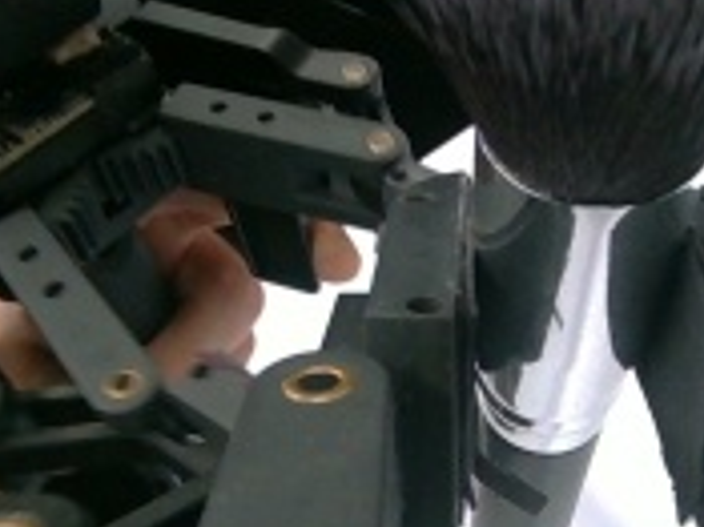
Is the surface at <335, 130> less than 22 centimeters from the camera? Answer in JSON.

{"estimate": true}

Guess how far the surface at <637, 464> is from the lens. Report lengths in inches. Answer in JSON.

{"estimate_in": 10.1}

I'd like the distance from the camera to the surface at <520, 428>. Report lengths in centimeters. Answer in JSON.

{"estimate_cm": 10.4}

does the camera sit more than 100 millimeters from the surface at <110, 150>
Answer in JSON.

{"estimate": true}

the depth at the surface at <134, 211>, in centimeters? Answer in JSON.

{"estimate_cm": 18.6}

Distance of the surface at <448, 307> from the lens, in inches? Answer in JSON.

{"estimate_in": 2.9}

